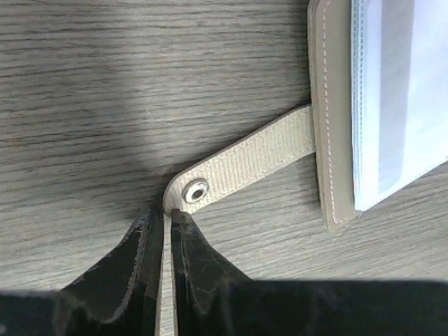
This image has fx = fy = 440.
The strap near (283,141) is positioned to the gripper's right.
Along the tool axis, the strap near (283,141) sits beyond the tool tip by 2.4 cm.
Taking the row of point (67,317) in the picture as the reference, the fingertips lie above it.
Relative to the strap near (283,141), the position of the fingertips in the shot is lower.
